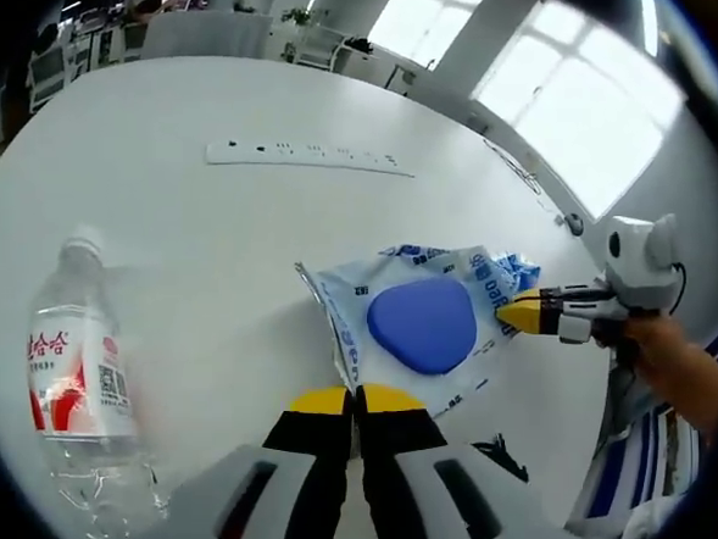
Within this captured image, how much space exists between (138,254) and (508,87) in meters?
2.914

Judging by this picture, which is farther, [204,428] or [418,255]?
[418,255]

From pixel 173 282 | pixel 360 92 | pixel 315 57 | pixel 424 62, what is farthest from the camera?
pixel 424 62

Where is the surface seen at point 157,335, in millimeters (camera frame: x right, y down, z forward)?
(-115, 38, 110)

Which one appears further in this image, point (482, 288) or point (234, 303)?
point (482, 288)

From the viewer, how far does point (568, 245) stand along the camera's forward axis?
2.555ft

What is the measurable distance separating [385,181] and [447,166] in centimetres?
24.7

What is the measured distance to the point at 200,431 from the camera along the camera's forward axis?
3.70 inches

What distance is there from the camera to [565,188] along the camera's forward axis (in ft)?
5.141

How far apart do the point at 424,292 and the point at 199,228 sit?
17.3 centimetres

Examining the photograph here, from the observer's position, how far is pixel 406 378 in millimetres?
147

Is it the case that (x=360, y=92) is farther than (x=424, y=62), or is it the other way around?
(x=424, y=62)

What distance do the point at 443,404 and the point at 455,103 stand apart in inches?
65.89

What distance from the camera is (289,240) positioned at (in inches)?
7.59

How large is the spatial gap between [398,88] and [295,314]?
309.6cm

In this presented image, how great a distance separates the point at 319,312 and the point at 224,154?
19.2 centimetres

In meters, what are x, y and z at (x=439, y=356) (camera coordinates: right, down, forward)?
(0.056, 0.061, 0.166)

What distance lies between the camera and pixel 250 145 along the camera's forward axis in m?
0.244

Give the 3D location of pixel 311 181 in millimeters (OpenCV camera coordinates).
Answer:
(-48, -91, 250)

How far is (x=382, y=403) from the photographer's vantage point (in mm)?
93

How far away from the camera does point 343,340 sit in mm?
125

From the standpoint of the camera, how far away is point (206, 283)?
143 millimetres

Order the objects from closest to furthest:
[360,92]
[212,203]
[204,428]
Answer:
[204,428], [212,203], [360,92]
